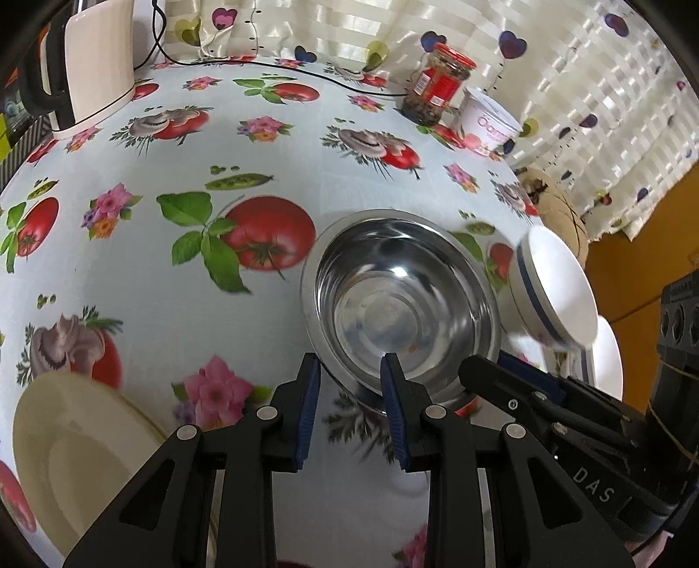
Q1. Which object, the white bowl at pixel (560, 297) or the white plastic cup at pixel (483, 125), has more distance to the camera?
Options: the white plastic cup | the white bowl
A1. the white plastic cup

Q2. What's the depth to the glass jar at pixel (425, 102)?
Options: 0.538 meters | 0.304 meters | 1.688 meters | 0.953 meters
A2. 0.304 meters

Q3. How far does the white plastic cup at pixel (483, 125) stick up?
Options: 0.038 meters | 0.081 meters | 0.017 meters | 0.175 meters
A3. 0.081 meters

